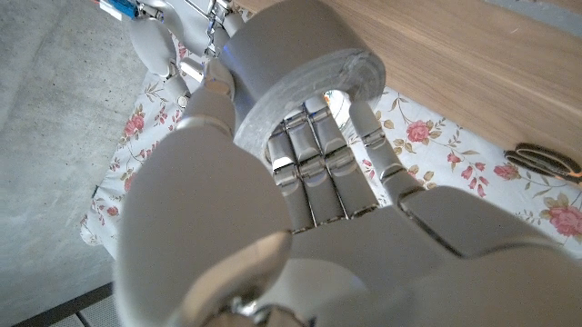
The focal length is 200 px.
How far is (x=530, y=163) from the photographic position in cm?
38.5

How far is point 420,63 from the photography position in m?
0.369

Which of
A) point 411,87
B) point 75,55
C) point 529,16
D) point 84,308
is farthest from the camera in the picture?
point 84,308

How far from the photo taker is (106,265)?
3.702 feet

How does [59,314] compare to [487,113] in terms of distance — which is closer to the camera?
[487,113]

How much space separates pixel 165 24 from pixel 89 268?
4.615ft

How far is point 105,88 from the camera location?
0.743 meters

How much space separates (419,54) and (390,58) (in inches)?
2.39

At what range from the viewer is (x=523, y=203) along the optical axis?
403mm

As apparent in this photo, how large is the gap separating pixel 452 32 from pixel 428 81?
0.115 metres

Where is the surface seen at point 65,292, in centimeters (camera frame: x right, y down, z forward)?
(-117.2, 57.0, 104.3)

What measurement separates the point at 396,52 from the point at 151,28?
1.292 feet

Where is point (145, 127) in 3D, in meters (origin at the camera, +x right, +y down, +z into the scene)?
(-0.504, -0.145, 0.697)

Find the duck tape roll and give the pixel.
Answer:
[301, 64]

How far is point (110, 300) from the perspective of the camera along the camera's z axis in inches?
42.71

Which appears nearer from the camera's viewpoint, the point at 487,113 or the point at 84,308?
the point at 487,113

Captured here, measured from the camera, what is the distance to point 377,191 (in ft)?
1.545

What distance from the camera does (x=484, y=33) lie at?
10.33 inches

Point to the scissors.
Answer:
[543, 163]
